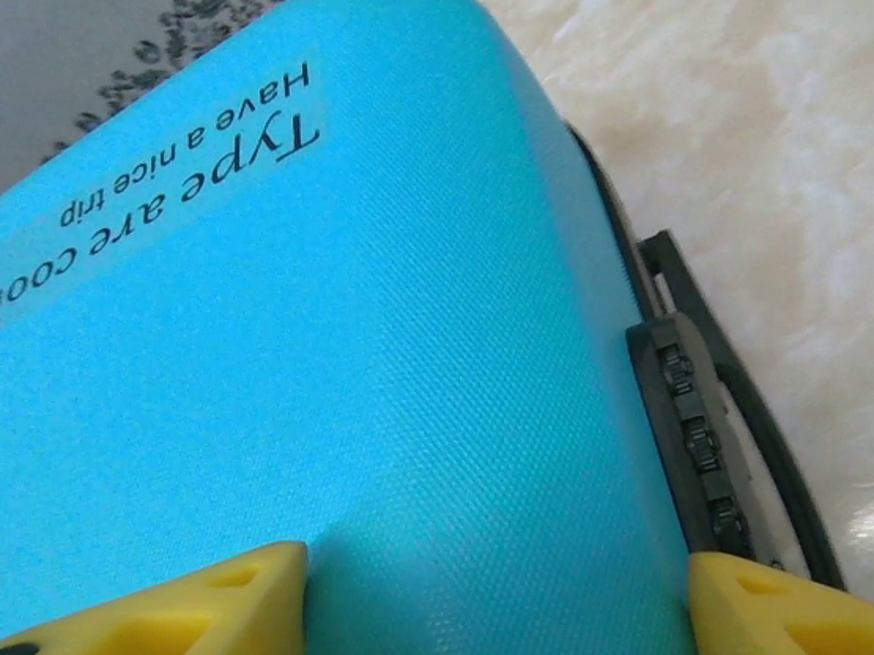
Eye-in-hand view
[request] Find how much the shell at x=394, y=373 is above or below the end effector axis, per the wrist camera. Measure in metres. Round it.
[reply] 0.02 up
[request] Tell me if the tool tip is pointed at the black combination lock at x=693, y=436 with no more than 0.027 m of miss. Answer yes or no.
[reply] No.
[request] How far does the hand need to go straight ahead to be even with the black combination lock at x=693, y=436? Measure in metres. Round it. Digits only.
[reply] 0.03
